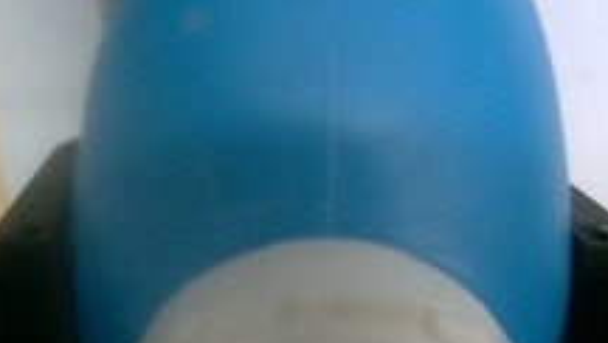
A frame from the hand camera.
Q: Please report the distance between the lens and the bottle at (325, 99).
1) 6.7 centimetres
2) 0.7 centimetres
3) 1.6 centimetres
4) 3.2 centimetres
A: 1)
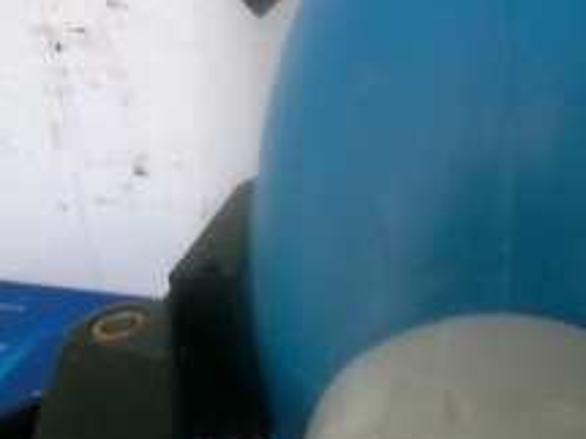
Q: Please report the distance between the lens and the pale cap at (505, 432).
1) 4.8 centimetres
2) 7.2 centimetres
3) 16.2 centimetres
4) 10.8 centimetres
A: 1)
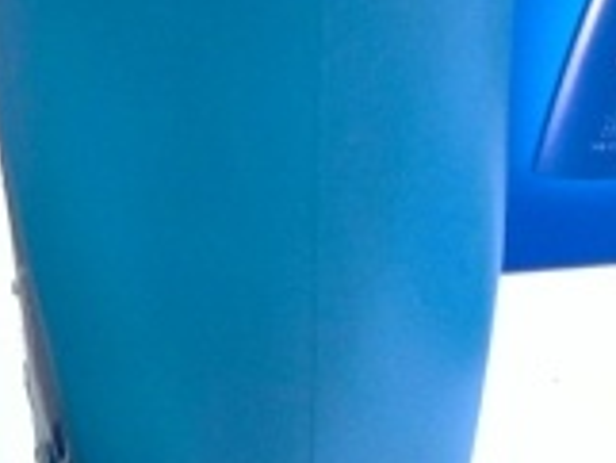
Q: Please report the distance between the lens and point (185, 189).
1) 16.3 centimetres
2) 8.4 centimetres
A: 2)
